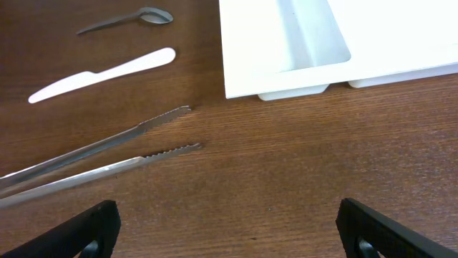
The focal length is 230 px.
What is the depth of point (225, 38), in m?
0.18
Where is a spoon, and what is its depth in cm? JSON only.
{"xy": [153, 15], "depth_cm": 28.9}
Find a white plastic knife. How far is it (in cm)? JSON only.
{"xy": [158, 58], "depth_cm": 25.6}
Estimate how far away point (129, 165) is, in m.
0.20
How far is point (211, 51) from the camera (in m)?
0.25
